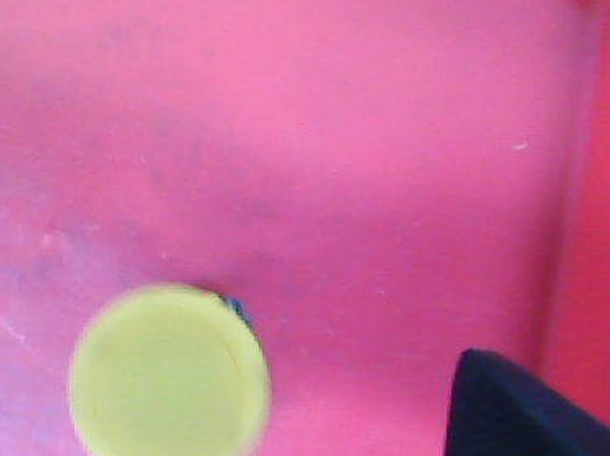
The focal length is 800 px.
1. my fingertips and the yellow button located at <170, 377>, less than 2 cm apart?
Nope
